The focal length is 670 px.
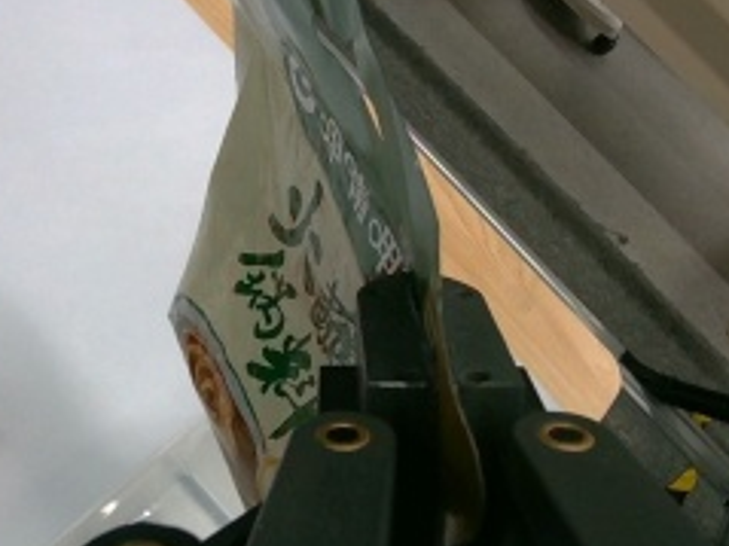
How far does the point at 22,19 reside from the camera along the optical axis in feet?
1.373

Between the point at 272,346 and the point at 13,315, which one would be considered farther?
the point at 13,315

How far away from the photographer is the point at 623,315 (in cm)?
140.1

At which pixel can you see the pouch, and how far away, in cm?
(300, 288), 14.7 cm

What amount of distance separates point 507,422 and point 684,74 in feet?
4.618

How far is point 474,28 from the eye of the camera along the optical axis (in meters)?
1.653

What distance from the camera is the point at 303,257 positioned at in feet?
0.461

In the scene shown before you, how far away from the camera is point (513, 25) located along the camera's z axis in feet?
5.642

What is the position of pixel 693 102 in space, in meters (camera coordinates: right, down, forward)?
(0.931, -0.483, 1.888)

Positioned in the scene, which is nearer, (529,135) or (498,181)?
(498,181)

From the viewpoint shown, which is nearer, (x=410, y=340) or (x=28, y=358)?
(x=410, y=340)

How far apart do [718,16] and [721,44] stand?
50 millimetres

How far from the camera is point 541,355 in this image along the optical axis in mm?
483

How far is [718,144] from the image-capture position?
184.0cm

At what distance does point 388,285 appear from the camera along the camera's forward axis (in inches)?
4.23

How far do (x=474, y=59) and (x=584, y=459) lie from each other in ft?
5.363

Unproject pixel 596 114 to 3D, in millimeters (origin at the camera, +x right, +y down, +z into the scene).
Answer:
(584, -400, 1684)

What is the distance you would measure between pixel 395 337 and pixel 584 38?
1.942 metres
